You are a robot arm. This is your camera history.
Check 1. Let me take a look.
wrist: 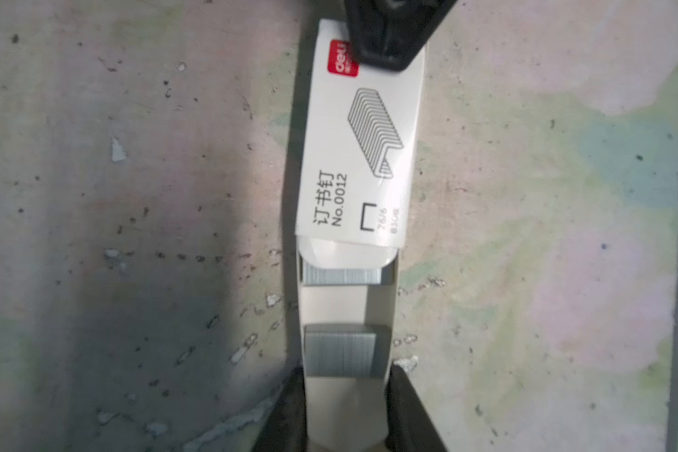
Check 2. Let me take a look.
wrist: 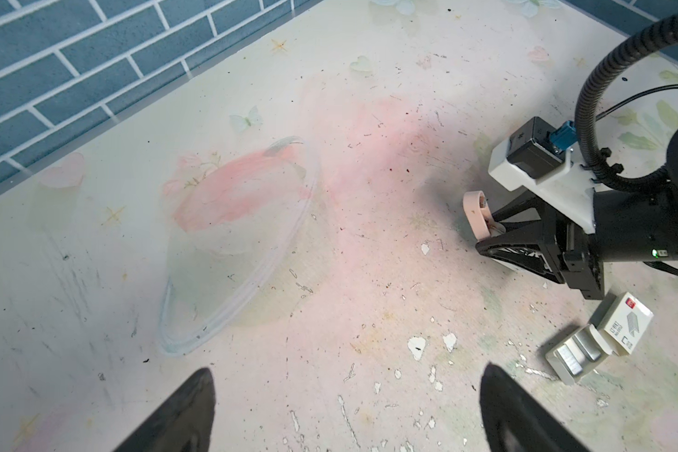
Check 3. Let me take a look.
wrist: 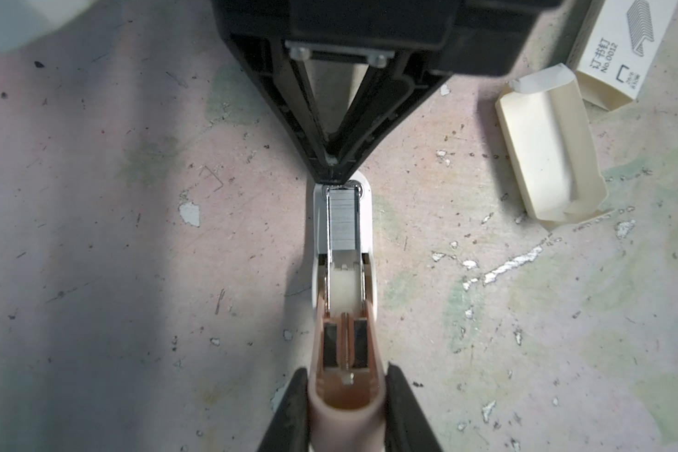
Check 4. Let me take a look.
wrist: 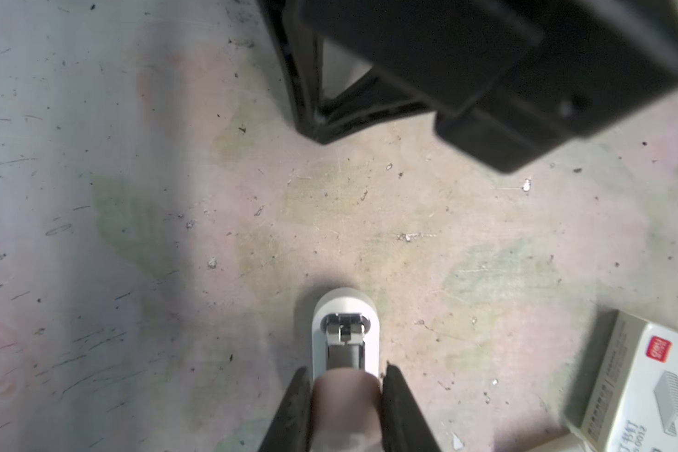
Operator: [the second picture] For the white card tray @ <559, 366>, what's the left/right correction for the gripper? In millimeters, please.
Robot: About 209 mm to the right.
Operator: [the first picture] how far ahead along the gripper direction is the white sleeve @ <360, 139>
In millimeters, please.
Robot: It's 18 mm.
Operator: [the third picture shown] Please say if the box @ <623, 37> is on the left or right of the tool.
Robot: Confirmed: right.
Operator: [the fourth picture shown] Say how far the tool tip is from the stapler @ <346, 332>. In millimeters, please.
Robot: I'd put it at 20 mm.
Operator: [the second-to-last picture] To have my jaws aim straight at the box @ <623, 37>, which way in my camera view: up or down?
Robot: The gripper should go up.
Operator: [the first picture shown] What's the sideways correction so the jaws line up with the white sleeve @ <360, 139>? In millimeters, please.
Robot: Best guess: 5 mm to the right.
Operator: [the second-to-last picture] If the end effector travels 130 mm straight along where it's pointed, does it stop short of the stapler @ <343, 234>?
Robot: No.
